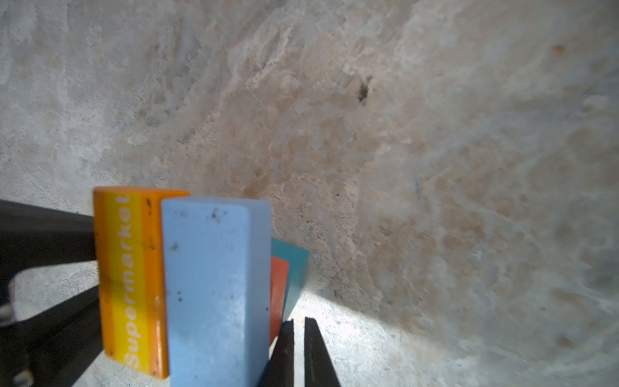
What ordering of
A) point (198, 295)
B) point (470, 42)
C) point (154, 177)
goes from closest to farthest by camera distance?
point (198, 295), point (470, 42), point (154, 177)

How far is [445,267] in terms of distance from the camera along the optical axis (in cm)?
9.6

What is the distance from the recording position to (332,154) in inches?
4.14

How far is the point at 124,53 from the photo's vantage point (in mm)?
137

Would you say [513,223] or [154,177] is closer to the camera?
[513,223]

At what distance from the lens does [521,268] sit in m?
0.088

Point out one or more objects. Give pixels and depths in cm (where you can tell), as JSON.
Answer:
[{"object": "light blue brick", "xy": [211, 288]}, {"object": "orange block", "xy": [129, 278], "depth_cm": 7.0}]

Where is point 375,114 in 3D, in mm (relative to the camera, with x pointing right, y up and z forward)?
(35, 40, 97)

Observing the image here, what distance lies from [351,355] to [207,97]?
0.153 meters

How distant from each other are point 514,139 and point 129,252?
143 mm

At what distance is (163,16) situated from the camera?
0.125 metres

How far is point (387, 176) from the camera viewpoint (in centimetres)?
9.9

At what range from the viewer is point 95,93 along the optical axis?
148 mm

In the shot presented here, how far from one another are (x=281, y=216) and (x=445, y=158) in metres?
0.079

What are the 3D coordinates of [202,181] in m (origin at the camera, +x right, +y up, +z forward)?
(-0.057, 0.015, 0.130)

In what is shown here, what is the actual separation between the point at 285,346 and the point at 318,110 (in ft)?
0.311

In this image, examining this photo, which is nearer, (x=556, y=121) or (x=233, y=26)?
(x=556, y=121)

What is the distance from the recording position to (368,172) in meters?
0.101
